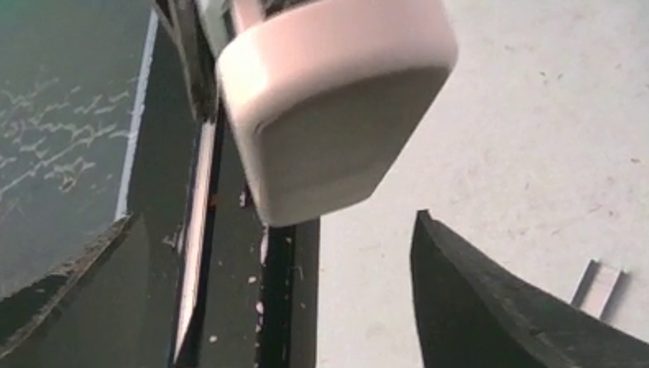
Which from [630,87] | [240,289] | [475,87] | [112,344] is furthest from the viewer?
[240,289]

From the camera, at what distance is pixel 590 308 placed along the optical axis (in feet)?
0.960

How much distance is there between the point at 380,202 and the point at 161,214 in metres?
0.156

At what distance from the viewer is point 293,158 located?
0.099 meters

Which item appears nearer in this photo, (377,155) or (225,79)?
(225,79)

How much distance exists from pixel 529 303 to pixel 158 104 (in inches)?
17.03

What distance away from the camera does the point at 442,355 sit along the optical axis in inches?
5.21

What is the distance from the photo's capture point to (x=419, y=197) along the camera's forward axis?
358 mm

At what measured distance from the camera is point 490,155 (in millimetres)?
346

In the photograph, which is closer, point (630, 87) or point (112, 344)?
point (112, 344)

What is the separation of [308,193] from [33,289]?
47 mm

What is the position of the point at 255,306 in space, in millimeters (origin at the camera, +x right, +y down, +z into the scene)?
(-38, 66, 384)

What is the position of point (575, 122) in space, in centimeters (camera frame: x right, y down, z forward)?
(11.4, -2.8, 32.9)

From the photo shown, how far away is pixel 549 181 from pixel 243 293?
0.172 metres

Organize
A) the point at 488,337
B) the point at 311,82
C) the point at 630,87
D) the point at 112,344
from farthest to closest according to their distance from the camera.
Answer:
1. the point at 630,87
2. the point at 112,344
3. the point at 488,337
4. the point at 311,82

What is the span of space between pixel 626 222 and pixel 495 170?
0.065m

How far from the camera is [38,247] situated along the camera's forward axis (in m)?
0.512

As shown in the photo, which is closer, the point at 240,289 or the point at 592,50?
the point at 592,50

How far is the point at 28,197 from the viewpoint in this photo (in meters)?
0.545

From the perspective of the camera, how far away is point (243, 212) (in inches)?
16.45

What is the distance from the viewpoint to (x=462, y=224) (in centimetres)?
34.1

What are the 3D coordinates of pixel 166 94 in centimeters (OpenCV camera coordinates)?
(-11.3, -6.4, 50.0)
